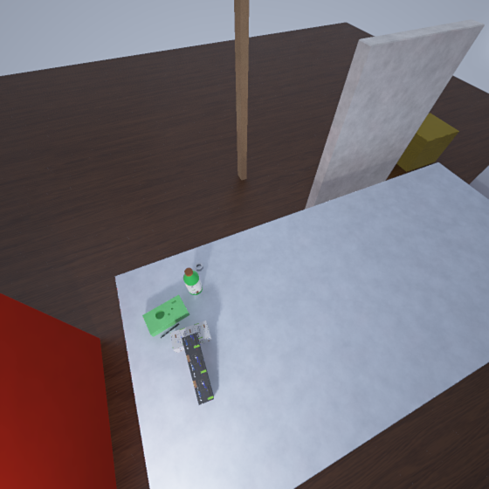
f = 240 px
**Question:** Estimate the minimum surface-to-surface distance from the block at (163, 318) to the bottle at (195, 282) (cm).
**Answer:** 4.0 centimeters.

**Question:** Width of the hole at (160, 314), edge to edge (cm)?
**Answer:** 3.5 centimeters.

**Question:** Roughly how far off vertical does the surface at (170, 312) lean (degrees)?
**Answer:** 89°.

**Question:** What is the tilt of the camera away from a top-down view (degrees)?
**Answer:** 33°.

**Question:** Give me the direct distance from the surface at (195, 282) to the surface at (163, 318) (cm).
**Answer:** 18.1 centimeters.

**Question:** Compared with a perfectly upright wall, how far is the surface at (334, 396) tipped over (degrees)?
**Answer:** 90°.

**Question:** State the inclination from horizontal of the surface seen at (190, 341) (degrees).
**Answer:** 18°.

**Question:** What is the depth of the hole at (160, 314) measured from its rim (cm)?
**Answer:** 2.2 centimeters.

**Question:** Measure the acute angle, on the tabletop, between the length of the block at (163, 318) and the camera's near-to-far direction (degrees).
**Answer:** 56°.

